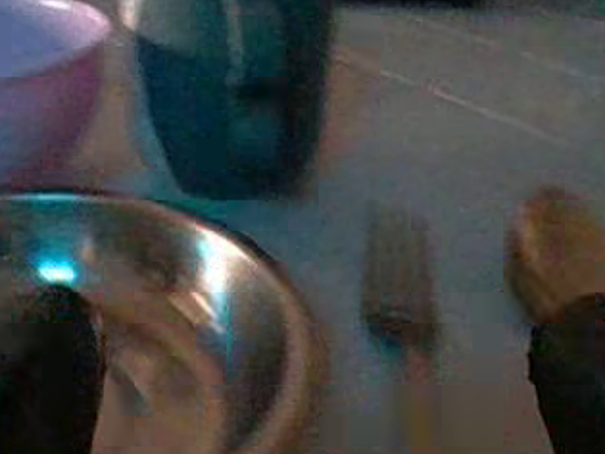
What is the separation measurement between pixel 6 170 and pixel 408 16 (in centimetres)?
36.8

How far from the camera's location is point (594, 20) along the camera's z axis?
55.4 centimetres

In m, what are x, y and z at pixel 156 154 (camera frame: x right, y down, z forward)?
(-0.054, -0.026, 0.282)

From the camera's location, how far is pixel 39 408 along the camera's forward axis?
0.075 m

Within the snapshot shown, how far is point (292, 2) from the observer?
23.9 centimetres

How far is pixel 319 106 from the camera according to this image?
274 mm

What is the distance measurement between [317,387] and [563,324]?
4.18 inches

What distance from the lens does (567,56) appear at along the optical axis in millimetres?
476

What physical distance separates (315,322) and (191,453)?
0.202 feet

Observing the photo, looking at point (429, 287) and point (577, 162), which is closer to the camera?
point (429, 287)

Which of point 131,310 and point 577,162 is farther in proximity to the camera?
point 577,162

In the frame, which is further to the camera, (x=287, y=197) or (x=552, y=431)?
(x=287, y=197)

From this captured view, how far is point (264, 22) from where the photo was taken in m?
0.229

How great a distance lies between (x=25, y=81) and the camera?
0.700ft

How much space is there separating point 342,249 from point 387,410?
0.079 meters

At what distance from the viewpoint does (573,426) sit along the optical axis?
86 millimetres

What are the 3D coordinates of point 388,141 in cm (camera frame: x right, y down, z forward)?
(3.7, -3.7, 34.7)
